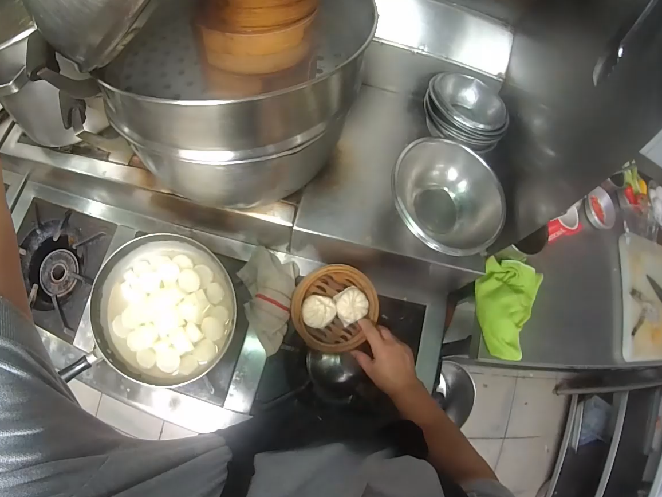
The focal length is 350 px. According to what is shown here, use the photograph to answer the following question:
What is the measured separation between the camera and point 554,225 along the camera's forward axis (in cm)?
61.7

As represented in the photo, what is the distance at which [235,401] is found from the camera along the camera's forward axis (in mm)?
631

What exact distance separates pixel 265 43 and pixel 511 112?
1.656ft

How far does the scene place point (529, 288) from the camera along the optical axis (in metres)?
0.62

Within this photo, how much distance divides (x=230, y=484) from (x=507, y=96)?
2.446 feet

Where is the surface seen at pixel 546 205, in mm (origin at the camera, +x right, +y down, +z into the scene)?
(435, -70, 605)

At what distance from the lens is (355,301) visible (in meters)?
0.65

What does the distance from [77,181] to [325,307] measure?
0.67 m

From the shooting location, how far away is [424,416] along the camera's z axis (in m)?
0.47

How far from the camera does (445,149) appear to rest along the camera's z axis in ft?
1.86

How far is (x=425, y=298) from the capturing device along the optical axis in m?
0.76

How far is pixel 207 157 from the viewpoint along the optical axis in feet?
1.64

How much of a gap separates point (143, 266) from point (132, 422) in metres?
0.90

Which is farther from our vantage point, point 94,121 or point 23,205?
point 23,205

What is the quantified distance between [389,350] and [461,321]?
550mm

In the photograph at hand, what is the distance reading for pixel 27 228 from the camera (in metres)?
0.66

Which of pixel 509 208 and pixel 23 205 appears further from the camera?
pixel 23 205

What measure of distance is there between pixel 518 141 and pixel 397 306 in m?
0.43

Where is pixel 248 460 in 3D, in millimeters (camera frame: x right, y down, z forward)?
(-61, 185, 260)

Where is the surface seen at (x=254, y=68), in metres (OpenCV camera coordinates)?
(-0.085, -0.211, 0.369)

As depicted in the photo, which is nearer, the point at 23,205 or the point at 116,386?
the point at 116,386
